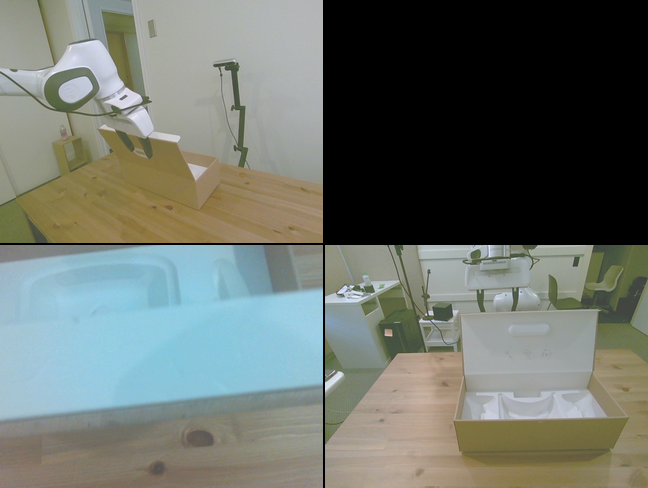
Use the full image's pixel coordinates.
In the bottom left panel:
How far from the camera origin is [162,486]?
1.281 ft

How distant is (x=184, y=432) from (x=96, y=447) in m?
0.105

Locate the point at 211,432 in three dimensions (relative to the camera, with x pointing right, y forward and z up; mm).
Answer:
(59, 409, -78)

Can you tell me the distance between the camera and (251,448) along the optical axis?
0.400 m

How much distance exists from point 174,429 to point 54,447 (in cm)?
14.4

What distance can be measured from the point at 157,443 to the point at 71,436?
0.103 metres

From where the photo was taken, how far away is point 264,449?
0.399 meters

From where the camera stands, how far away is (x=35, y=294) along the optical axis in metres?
0.439

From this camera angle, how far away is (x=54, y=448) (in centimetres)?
41.1

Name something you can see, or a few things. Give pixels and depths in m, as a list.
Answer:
- pale moulded insert (102, 282): 0.449 m

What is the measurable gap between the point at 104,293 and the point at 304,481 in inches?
12.88

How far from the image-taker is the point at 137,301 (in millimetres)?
443

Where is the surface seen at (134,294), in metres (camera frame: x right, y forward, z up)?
(-0.035, 0.446, 0.093)

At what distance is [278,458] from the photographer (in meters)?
0.395

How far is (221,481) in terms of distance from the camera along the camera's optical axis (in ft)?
1.276
